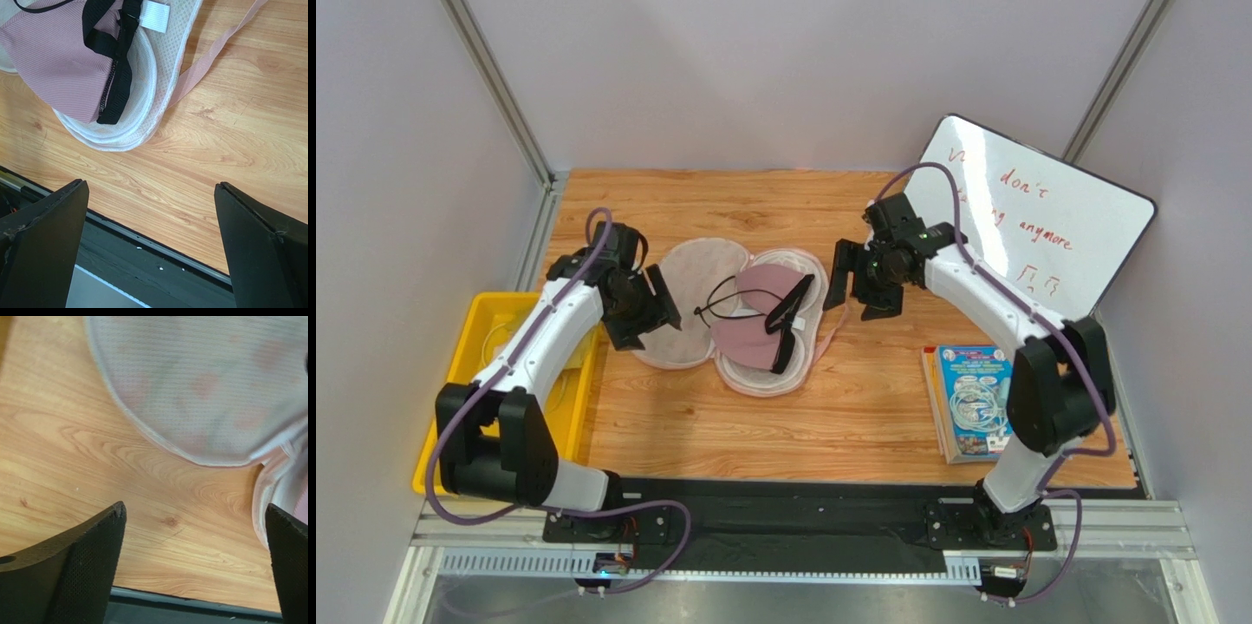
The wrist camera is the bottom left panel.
Between the spot at pixel (140, 537) and the spot at pixel (110, 361), which is at greater depth? Answer in a sentence. Answer: The more distant is the spot at pixel (140, 537).
Between the spot at pixel (264, 604) and the spot at pixel (253, 524), which is at greater depth? Answer in a sentence. Answer: The more distant is the spot at pixel (264, 604).
Between the spot at pixel (71, 352) and the spot at pixel (70, 498), which is at greater depth? Answer in a sentence. Answer: The more distant is the spot at pixel (70, 498).
So how far away from us is the spot at pixel (227, 381) in this picture? Answer in a sentence. Answer: I'd say 8.0 in.
What distance separates the spot at pixel (264, 604) from the spot at pixel (71, 352)? Tell me briefly. Answer: Close to 16.5 in.
